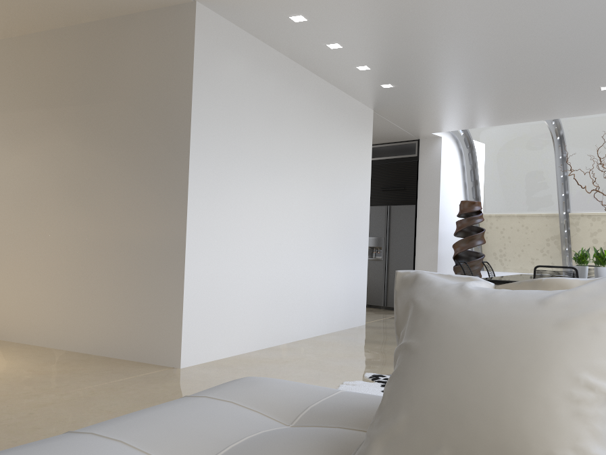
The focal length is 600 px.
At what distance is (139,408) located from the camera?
3.49 metres

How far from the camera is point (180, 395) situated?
12.5 ft

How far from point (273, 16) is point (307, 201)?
211 centimetres

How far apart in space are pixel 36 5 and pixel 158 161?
5.47 feet

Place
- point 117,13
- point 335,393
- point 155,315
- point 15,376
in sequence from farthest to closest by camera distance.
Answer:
point 117,13 → point 155,315 → point 15,376 → point 335,393

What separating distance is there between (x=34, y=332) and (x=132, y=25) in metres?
2.87

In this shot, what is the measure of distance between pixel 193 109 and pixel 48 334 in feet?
8.03

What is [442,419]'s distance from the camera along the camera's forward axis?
3.28 ft

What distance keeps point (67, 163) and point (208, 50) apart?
1660 millimetres

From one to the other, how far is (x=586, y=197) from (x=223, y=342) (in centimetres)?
674

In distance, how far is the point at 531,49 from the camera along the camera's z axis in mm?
5540

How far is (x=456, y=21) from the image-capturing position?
16.3 ft

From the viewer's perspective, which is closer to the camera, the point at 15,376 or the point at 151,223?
the point at 15,376

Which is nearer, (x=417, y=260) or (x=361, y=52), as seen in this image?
(x=361, y=52)

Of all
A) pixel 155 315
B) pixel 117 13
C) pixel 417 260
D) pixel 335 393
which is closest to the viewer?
pixel 335 393

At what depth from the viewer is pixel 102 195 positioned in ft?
17.0

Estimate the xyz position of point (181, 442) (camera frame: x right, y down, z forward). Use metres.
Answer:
(-0.30, 0.53, 1.46)

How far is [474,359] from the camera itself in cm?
102

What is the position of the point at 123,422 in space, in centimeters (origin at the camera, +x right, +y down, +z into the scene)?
(-47, 51, 156)

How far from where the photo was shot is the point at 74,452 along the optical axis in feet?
4.29

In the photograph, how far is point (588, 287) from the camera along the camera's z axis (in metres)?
1.05

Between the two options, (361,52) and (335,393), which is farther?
(361,52)

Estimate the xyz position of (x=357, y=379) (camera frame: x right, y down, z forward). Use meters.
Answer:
(0.41, 1.15, 4.51)
